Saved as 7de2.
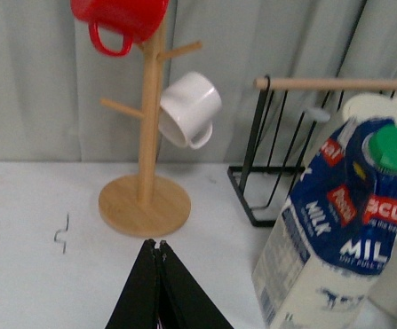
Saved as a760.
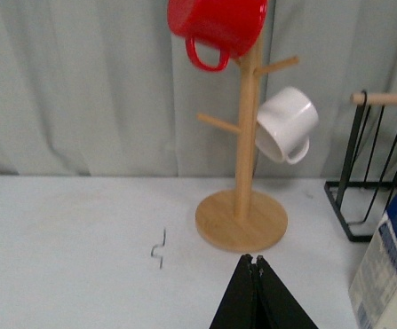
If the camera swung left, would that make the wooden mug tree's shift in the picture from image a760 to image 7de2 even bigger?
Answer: No
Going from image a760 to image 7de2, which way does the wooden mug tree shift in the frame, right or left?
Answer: Left
